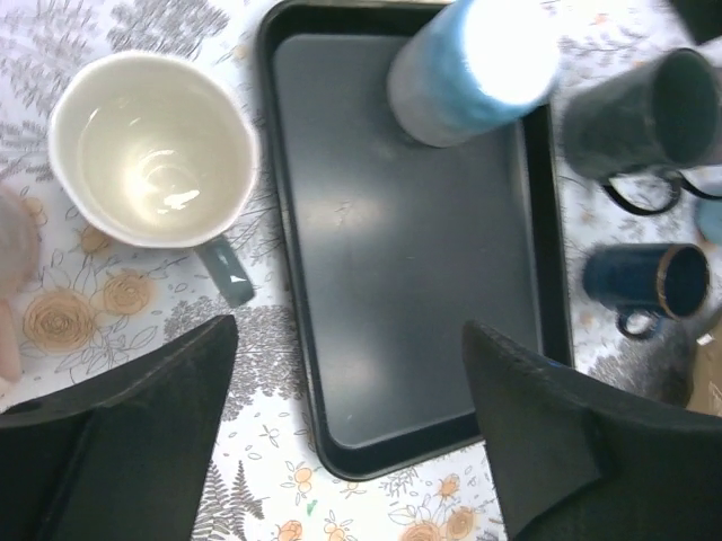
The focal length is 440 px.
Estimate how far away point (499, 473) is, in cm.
11.6
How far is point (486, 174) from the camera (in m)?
0.374
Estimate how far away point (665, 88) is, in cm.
36.3
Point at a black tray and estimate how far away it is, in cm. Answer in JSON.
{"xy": [414, 239], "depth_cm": 35.4}
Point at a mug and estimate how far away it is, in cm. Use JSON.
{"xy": [153, 147], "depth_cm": 28.0}
